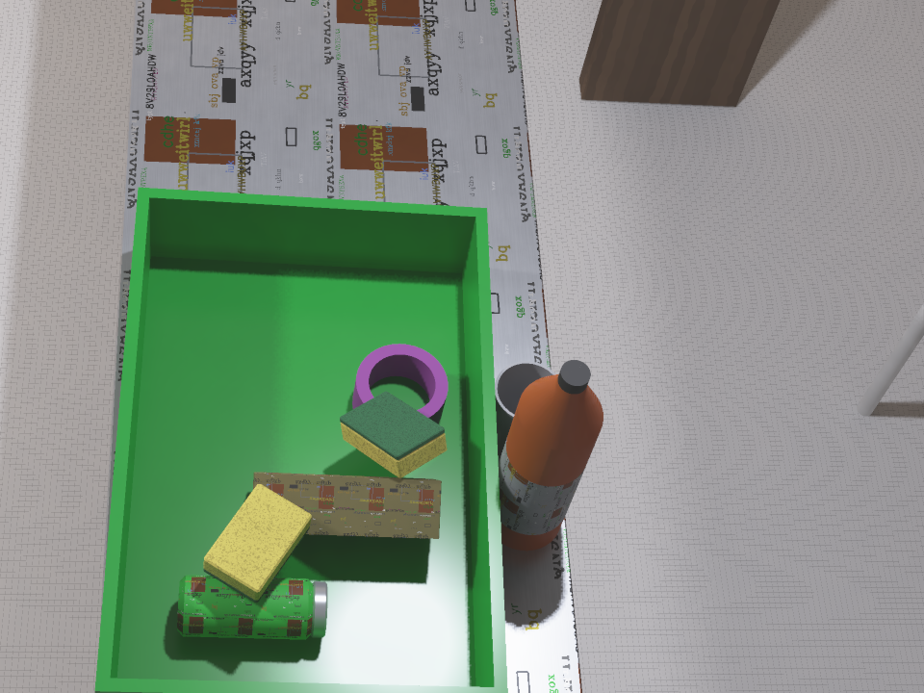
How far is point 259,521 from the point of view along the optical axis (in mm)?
1811

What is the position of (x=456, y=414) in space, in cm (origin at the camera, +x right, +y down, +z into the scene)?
(-0.6, 7.8, 204.1)

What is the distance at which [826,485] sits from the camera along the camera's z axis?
295.3cm

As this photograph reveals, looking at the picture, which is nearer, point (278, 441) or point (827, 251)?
point (278, 441)

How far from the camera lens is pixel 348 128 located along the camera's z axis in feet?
7.36

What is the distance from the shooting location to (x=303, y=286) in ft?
6.91

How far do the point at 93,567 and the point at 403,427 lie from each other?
975 millimetres

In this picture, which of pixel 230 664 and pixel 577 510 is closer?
pixel 230 664

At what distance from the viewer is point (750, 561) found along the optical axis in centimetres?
285.8

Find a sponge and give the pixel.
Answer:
(257, 543)

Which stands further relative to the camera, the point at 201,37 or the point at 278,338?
the point at 201,37

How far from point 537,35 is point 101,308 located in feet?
3.36

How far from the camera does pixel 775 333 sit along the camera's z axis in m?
3.10

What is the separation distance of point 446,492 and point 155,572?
333mm

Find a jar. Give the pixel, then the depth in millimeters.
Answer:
(248, 618), 1816 millimeters

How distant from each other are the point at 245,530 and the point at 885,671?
1365 mm

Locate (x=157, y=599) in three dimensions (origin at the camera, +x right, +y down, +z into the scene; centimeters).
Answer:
(-32.2, 26.7, 187.1)

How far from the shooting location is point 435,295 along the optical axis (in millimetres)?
2124

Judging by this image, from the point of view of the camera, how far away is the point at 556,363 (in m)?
3.01
